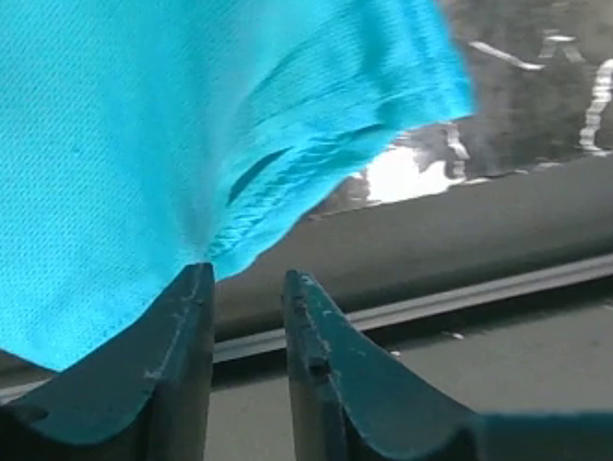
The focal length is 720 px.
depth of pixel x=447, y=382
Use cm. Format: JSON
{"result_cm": 20.5}
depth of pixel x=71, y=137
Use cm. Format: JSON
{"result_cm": 15.3}
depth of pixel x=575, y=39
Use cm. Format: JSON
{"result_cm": 16.8}
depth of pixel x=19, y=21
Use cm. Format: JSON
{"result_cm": 14.2}
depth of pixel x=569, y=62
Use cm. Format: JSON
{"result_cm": 17.0}
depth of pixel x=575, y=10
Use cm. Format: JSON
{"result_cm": 16.5}
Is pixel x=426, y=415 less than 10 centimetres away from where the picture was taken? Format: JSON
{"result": true}
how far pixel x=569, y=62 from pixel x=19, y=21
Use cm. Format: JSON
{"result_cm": 12.3}
